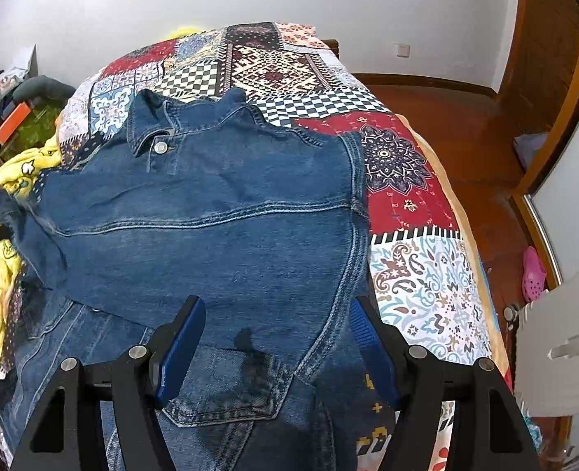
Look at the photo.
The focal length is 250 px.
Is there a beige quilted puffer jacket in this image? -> no
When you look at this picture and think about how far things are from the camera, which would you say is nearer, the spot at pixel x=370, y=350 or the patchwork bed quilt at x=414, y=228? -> the spot at pixel x=370, y=350
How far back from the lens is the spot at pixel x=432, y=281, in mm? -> 179mm
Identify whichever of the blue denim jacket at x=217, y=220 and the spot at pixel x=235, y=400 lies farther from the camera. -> the blue denim jacket at x=217, y=220
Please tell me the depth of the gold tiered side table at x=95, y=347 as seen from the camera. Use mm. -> I can't answer that: there isn't a gold tiered side table in the photo.
